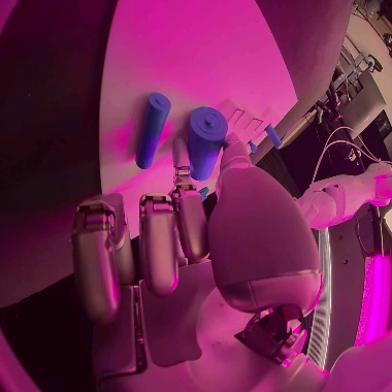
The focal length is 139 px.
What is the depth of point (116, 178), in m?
0.110
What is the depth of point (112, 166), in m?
0.098
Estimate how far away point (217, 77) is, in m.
0.100
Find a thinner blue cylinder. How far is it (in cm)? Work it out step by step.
Pixel: (152, 131)
Edges: (142, 169), (161, 93)
Span in pixels = √((161 − 142)² + (169 − 93)²) = 78 px
Real span ≈ 4.9 cm
Depth = focal length × real span ÷ span in pixels = 139 × 4.9 ÷ 78 = 8.7 cm
